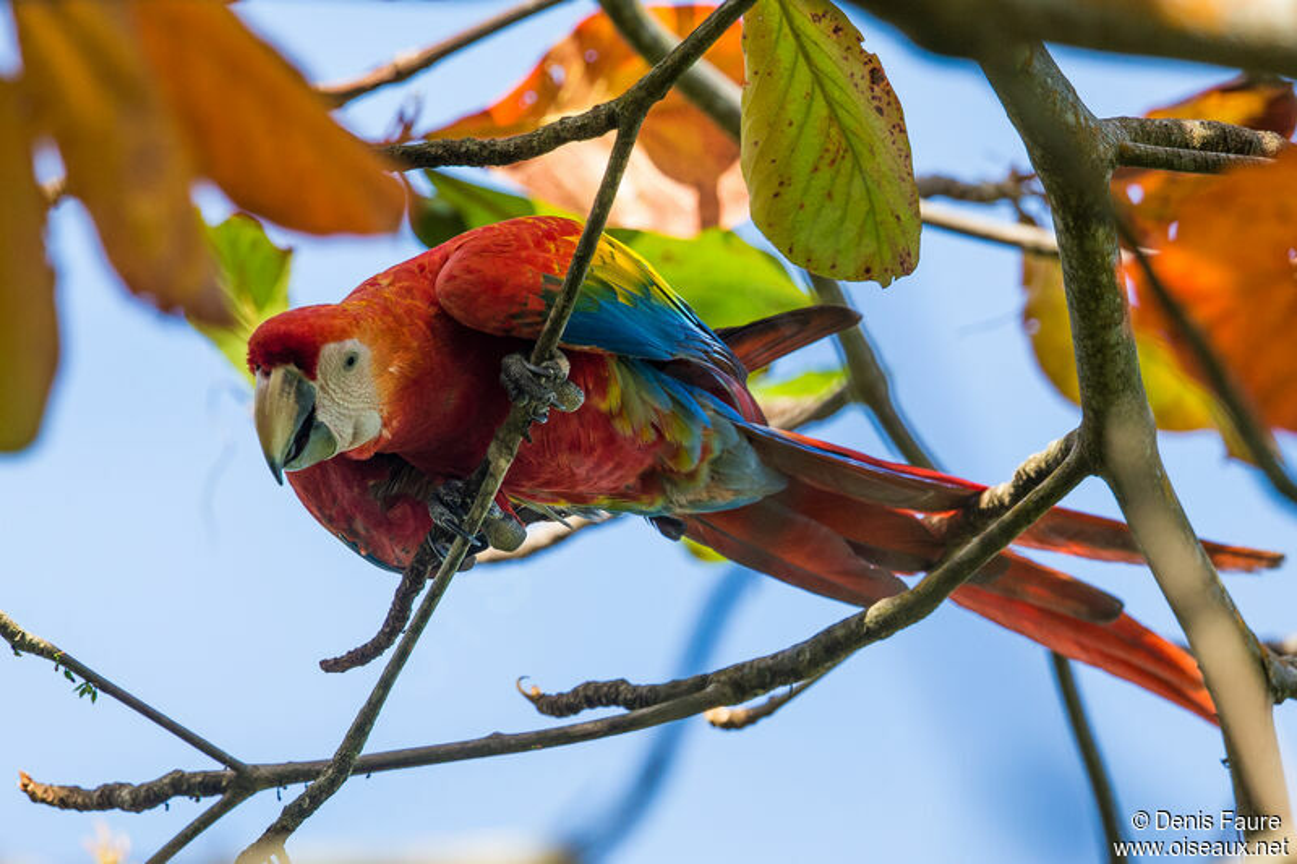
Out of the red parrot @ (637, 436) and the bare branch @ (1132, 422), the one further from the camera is the red parrot.
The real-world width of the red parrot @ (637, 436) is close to 163mm.
